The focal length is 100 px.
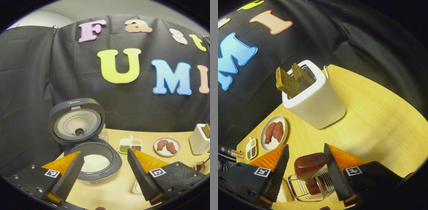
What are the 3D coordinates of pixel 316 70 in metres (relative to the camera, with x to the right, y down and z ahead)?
(-0.013, -0.096, 0.217)

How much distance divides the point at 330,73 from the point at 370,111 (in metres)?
0.31

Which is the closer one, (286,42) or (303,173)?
(303,173)

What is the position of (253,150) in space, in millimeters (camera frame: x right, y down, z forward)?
(-391, 305, 376)

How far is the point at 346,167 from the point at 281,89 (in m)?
0.19

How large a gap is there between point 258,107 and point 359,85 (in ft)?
2.02

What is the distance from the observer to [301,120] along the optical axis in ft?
1.20

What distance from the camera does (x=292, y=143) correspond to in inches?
12.40

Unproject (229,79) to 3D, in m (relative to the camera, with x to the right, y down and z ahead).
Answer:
(-0.545, -0.187, 0.327)

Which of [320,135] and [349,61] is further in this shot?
[349,61]

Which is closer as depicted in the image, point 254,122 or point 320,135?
point 320,135

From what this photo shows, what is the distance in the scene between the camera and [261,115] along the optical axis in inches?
22.33

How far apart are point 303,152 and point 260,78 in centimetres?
50.9

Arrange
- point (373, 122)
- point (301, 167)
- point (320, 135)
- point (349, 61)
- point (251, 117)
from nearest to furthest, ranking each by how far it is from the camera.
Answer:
point (301, 167), point (373, 122), point (320, 135), point (251, 117), point (349, 61)

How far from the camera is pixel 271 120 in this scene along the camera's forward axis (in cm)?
43.6

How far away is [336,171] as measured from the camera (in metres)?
0.07

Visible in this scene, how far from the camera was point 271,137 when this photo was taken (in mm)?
380

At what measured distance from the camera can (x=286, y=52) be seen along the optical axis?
458 mm

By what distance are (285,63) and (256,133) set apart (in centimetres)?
55.9

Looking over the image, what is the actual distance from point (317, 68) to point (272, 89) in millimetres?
428

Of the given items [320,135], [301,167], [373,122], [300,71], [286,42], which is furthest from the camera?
[286,42]

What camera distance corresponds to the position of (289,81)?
0.698 feet

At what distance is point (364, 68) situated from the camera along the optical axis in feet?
2.20
